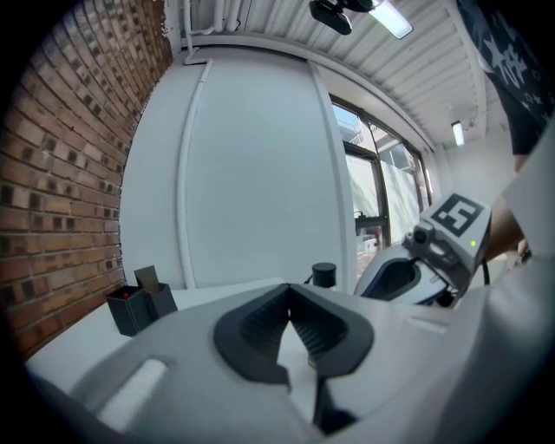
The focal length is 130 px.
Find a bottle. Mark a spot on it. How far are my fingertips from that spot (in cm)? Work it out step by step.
Where the fingertips would meet: at (291, 279), depth ≈ 11.0 cm
Bottle: at (324, 275), depth ≈ 15.2 cm
Ahead = object depth − fingertip depth = 15.2 − 11.0 = 4.2 cm
Right of the fingertips ≈ 4.5 cm
Down from the fingertips ≈ 1.6 cm
Straight-line distance = √(ahead² + right² + down²) = √(4.2² + 4.5² + 1.6²) = 6.4 cm
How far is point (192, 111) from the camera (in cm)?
50.9
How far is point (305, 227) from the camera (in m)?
0.691
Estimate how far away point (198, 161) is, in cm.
54.2
